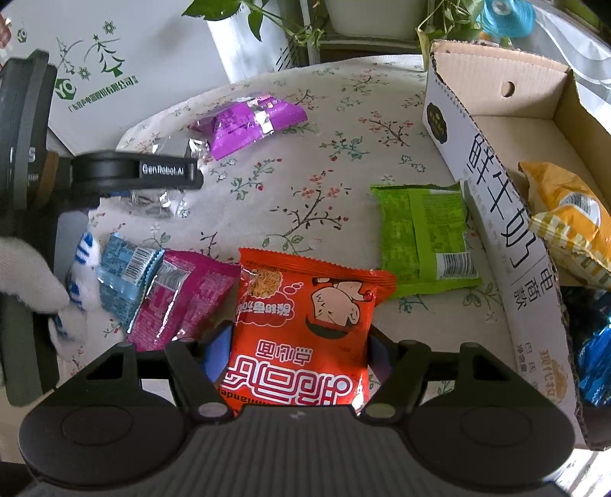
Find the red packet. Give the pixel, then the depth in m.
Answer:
[306,329], 0.122 m

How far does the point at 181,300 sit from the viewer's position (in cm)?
17.5

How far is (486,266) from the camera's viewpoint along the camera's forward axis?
16.4 cm

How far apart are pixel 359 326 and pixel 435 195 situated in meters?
0.114

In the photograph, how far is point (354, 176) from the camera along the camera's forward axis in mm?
215

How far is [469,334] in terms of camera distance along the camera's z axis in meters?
0.150

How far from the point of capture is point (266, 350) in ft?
0.386

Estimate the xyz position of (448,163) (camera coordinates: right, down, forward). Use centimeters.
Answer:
(12.5, -8.1, 20.2)

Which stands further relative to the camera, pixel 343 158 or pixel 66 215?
pixel 343 158

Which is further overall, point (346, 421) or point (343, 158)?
point (343, 158)

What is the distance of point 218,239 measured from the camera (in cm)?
20.8

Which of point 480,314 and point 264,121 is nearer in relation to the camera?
point 480,314

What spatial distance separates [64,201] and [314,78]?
315mm

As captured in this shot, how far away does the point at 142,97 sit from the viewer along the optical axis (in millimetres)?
353

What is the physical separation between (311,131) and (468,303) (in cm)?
20.2

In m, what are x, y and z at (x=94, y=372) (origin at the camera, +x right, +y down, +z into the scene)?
(-0.060, 0.033, 0.064)

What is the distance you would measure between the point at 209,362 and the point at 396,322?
0.113 metres

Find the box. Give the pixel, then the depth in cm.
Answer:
(493,214), 14.8 cm

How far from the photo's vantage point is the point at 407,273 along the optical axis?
162mm
